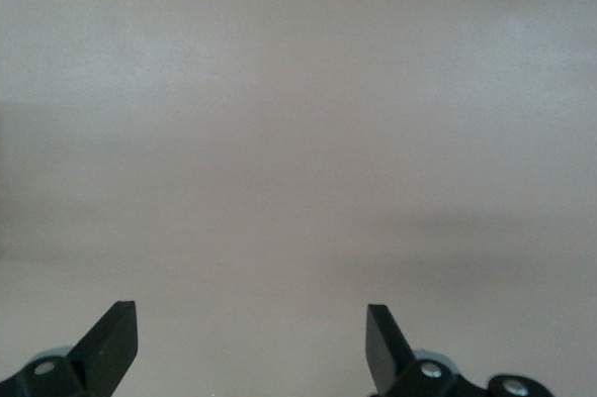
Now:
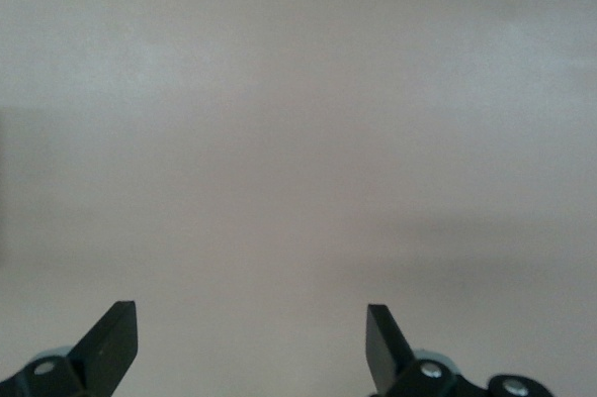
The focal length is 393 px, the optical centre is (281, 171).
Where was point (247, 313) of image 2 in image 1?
[246, 309]
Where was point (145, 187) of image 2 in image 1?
[143, 182]
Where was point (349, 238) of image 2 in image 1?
[348, 234]
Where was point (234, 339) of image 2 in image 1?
[233, 335]
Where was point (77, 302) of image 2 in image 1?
[75, 298]
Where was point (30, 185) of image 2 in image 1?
[28, 180]
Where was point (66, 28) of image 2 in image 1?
[63, 23]
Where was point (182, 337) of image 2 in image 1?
[181, 333]
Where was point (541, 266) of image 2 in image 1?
[541, 261]
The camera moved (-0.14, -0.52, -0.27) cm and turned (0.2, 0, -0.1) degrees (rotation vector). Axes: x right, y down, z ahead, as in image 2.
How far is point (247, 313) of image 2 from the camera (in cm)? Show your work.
Match in image 1: (246, 309)
Lens distortion: small
Without the rotation = (246, 309) rotated by (-0.2, 0, 0.1) degrees = (246, 310)
Parallax in y = 310 − 313 = -3 px, too small to triangulate
Depth by eye ≈ 61.6 cm
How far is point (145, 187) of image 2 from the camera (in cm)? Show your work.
Match in image 1: (143, 182)
Lens distortion: small
Without the rotation = (143, 182) rotated by (-0.2, 0, 0.1) degrees = (143, 183)
Parallax in y = 183 − 187 = -4 px, too small to triangulate
Depth by eye ≈ 60.0 cm
